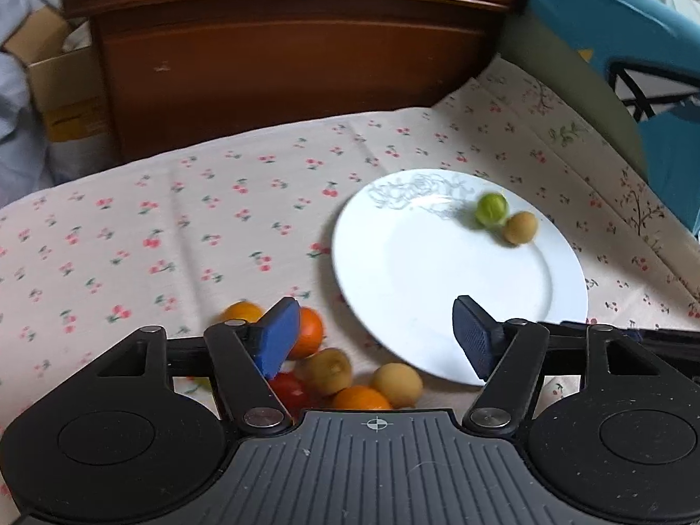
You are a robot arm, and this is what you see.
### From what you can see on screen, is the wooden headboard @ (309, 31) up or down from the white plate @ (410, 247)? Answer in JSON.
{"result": "up"}

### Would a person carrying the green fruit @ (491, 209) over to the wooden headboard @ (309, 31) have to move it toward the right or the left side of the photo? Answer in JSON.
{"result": "left"}

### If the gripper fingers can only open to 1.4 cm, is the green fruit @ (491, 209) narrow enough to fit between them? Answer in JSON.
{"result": false}

